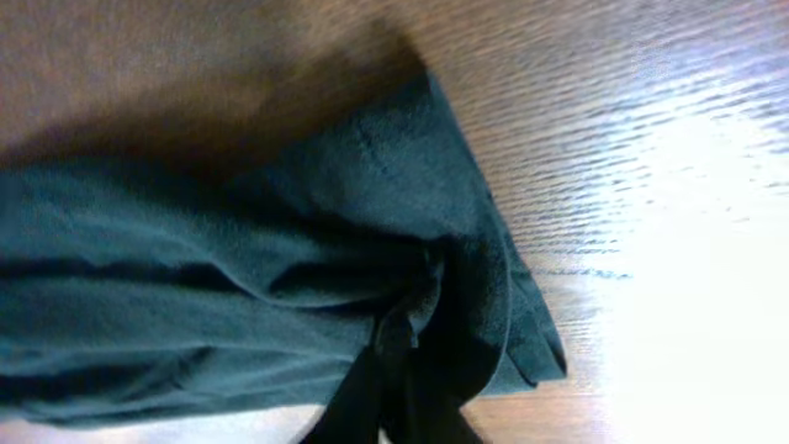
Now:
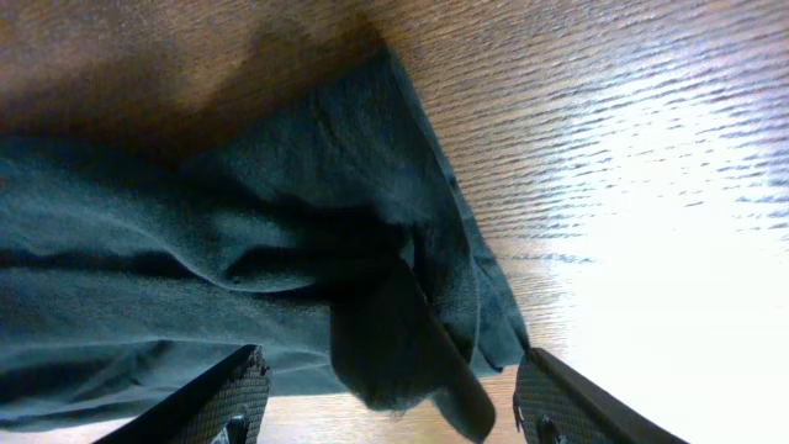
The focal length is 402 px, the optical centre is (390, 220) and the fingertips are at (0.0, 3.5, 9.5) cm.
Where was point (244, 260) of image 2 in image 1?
[287, 276]
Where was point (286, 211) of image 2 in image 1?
[327, 229]
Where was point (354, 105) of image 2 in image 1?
[394, 126]
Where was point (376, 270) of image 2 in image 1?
[413, 287]
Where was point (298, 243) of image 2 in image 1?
[338, 260]
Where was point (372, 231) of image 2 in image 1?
[410, 248]
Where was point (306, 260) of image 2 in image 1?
[346, 277]
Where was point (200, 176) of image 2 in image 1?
[245, 194]
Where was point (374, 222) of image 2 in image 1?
[411, 239]
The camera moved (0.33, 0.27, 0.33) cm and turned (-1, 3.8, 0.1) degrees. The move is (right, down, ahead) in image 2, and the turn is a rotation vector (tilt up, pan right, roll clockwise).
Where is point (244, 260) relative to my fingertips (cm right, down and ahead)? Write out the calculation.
In image 1: (287, 276)
Lens distortion: small, but the shift is too small to rely on once the turn is undone
Estimated depth ≈ 14.6 cm
Right of the camera = (x − centre x) × depth / focal length = (244 − 390) × 14.6 / 402 = -5.3 cm
Down from the camera = (y − centre y) × depth / focal length = (260 − 220) × 14.6 / 402 = 1.5 cm
Offset = (right, down, depth) − fingertips = (-5.3, 1.5, 14.6) − (0.0, 3.5, 9.5) = (-5.3, -2.0, 5.1) cm
If I closed now, would that point be between the fingertips? no
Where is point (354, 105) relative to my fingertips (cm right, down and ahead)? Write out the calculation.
In image 1: (394, 126)
Lens distortion: small
Without the rotation = (394, 126) rotated by (1, -3.8, -0.1) degrees = (367, 118)
Parallax in x = 367 − 354 = 13 px
Pixels from centre = 367 − 390 = -23 px
Depth = (focal length × move right − pixels from centre × move ahead) / parallax = (402 × 0.33 − (-23) × 0.33) / 13 = (132.66 − (-7.59)) / 13 = 140.25 / 13 = 10.8 cm
Right of the camera = (x − centre x) × depth / focal length = (354 − 390) × 10.8 / 402 = -1.0 cm
Down from the camera = (y − centre y) × depth / focal length = (105 − 220) × 10.8 / 402 = -3.1 cm
Offset = (right, down, depth) − fingertips = (-1.0, -3.1, 10.8) − (0.0, 3.5, 9.5) = (-1.0, -6.6, 1.3) cm
If I closed now, would that point be between the fingertips? no
